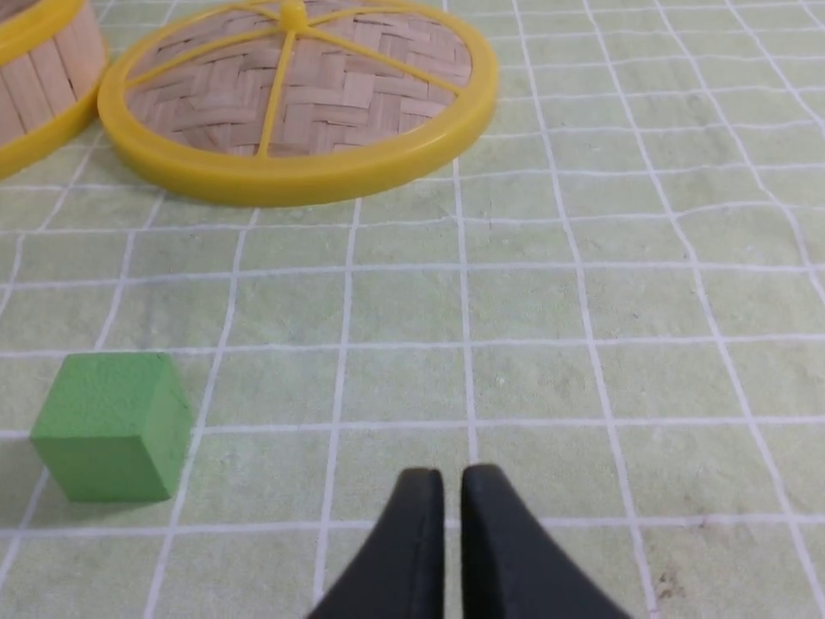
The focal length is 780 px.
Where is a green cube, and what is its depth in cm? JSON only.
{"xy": [115, 422], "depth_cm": 23.9}
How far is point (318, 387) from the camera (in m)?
0.29
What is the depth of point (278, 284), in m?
0.34
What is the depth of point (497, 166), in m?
0.41
